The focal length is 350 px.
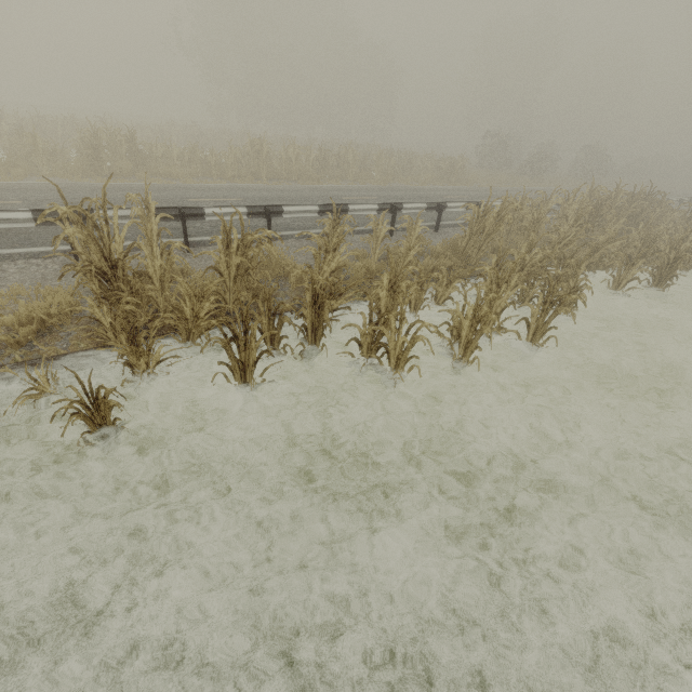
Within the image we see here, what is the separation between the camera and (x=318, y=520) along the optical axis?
379cm

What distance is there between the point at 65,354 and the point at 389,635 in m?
5.25

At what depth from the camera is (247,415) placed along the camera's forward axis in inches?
197

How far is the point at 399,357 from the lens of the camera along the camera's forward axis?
205 inches

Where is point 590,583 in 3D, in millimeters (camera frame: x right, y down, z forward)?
(2498, 2421, 3529)

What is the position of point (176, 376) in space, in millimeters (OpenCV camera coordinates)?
(-2613, 476, 5344)

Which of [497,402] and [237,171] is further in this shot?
[237,171]

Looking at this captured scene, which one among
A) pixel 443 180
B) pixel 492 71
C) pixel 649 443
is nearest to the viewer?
pixel 649 443

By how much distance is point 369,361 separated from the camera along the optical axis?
5574 millimetres

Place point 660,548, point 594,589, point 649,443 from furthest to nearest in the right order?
point 649,443
point 660,548
point 594,589

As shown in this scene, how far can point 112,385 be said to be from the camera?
16.3 feet

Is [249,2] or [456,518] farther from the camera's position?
[249,2]

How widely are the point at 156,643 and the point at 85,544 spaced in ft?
4.06

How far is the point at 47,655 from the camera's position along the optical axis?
2680 mm

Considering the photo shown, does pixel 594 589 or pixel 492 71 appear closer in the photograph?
pixel 594 589

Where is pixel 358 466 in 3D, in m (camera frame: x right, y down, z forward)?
(0.16, 1.55, 4.45)

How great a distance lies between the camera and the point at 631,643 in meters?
3.13

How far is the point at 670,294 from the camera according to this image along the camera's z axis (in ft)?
36.5

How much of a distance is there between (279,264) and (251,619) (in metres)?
5.91

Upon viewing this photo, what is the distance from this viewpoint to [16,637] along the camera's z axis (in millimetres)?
2750
